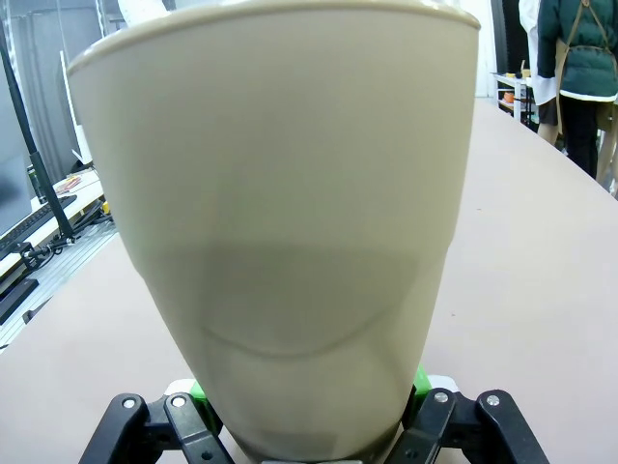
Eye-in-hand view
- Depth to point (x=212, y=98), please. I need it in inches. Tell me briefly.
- In this image, the depth of point (x=212, y=98) is roughly 1.8 inches.
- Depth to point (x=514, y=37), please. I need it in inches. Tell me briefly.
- In this image, the depth of point (x=514, y=37) is roughly 113.7 inches.
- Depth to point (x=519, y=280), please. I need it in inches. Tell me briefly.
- In this image, the depth of point (x=519, y=280) is roughly 8.4 inches.
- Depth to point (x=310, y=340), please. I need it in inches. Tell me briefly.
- In this image, the depth of point (x=310, y=340) is roughly 2.8 inches.
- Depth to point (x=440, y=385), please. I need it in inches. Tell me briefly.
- In this image, the depth of point (x=440, y=385) is roughly 4.1 inches.
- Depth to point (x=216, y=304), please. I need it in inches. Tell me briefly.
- In this image, the depth of point (x=216, y=304) is roughly 2.6 inches.
